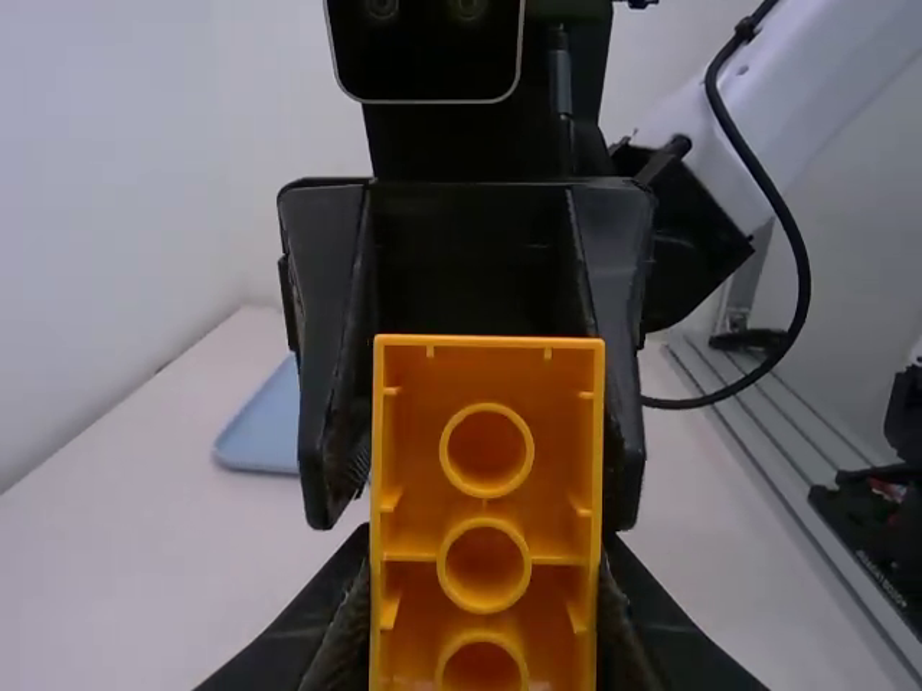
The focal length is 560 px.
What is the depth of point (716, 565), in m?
0.453
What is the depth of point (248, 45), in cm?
76.8
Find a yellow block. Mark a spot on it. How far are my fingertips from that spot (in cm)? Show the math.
Where the fingertips would meet: at (476, 555), depth ~ 9.5 cm
Yellow block: at (487, 431), depth ~ 8.1 cm
Ahead = object depth - fingertip depth = 8.1 - 9.5 = -1.4 cm
Right of the fingertips ~ 0.2 cm
Down from the fingertips ~ -2.3 cm
Total distance = sqrt(ahead**2 + right**2 + down**2) = sqrt((-1.4)**2 + 0.2**2 + (-2.3)**2) = 2.7 cm
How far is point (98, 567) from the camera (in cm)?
39.7
